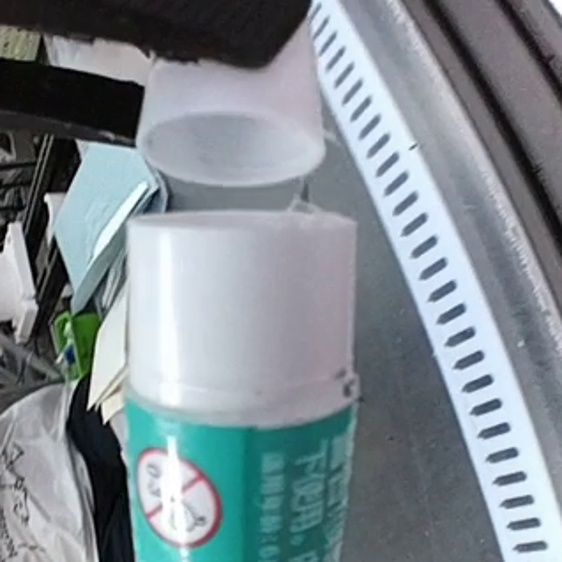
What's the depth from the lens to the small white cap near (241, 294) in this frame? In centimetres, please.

4.7 centimetres

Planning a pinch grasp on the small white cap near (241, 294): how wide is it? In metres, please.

0.019 metres

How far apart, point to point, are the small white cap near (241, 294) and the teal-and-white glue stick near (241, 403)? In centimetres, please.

0.9 centimetres

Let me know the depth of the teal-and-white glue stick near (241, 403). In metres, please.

0.048 metres

